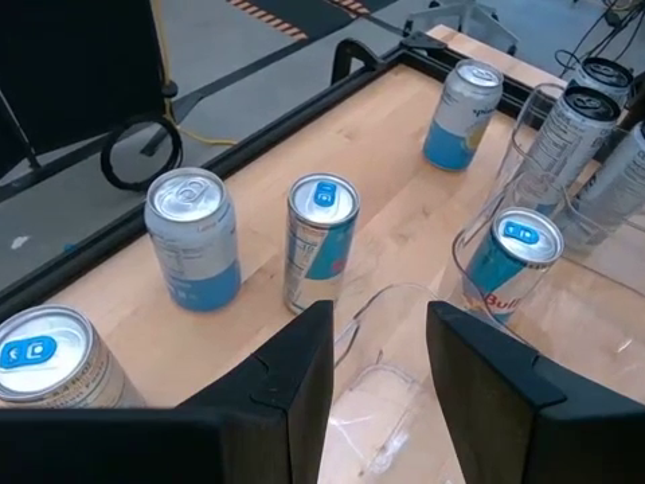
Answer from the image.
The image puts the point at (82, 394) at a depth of 239 millimeters.
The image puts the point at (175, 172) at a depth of 331 millimeters.
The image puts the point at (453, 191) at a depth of 533 millimeters.
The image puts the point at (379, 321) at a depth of 411 millimeters.
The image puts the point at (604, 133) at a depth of 384 millimeters.
